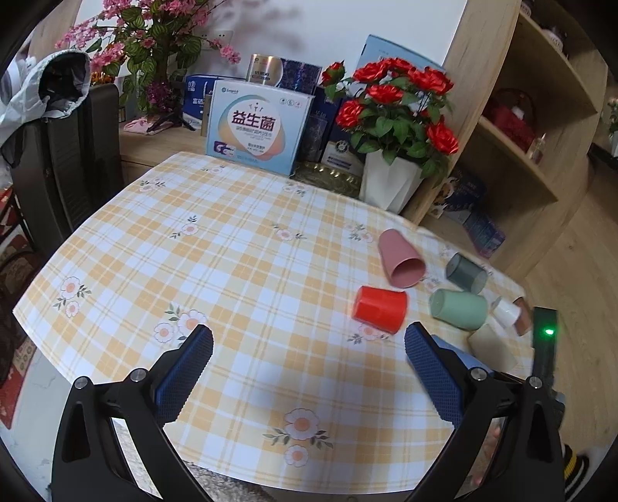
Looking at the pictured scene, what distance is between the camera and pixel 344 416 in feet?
0.757

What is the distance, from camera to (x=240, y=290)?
0.316 meters

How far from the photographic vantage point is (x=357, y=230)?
50.4cm

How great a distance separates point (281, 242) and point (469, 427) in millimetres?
385

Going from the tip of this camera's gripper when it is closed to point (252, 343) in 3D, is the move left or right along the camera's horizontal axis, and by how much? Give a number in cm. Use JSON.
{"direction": "left", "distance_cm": 6.6}

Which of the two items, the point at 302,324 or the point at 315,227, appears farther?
the point at 315,227

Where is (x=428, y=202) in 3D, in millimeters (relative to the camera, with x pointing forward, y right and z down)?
(532, 305, -134)

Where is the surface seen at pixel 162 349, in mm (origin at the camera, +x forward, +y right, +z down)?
(223, -168, 108)

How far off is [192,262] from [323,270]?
8.20 inches

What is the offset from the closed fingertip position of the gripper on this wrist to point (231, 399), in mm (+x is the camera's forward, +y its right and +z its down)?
(82, -81, 119)

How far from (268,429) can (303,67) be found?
79.4 centimetres

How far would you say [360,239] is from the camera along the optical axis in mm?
484

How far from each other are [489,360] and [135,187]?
2.539 feet

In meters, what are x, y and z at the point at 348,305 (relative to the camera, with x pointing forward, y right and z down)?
(0.353, 0.062, 0.075)

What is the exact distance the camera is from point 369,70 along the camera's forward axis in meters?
0.366

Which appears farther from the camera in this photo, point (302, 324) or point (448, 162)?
point (448, 162)

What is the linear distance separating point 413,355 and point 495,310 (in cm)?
53.1

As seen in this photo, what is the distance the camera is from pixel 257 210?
1.488 ft

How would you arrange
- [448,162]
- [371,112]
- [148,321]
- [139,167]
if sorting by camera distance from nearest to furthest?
[148,321], [371,112], [448,162], [139,167]

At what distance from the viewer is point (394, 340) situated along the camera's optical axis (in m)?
0.328

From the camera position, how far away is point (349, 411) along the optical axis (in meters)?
0.236

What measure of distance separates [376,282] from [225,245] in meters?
0.264

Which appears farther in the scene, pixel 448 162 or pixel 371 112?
pixel 448 162

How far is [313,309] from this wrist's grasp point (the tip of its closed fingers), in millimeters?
204

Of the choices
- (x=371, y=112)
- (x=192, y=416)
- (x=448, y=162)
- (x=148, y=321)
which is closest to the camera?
(x=192, y=416)

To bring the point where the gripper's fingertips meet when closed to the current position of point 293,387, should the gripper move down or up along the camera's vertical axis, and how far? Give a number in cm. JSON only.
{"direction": "down", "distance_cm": 11.5}

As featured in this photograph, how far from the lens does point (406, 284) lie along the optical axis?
41.5 cm
